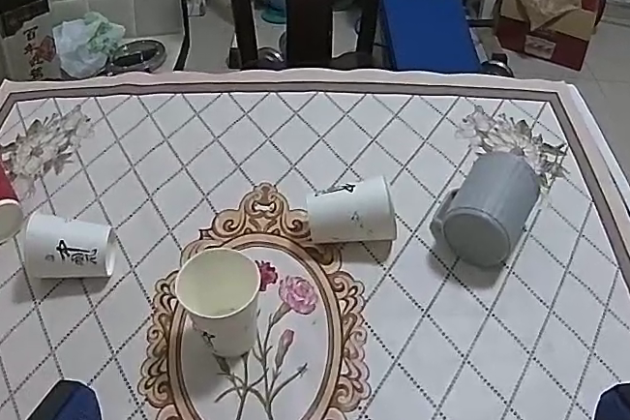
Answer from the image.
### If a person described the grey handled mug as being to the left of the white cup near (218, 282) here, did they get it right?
no

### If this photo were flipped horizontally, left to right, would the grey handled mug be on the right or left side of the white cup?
left

